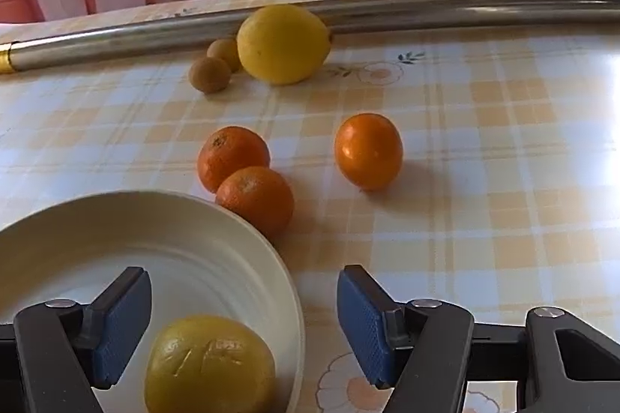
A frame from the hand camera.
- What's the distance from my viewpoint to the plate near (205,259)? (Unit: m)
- ~0.259 meters
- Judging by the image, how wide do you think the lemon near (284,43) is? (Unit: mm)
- ~62 millimeters
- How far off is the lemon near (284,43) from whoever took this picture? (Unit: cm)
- ~36.0 centimeters
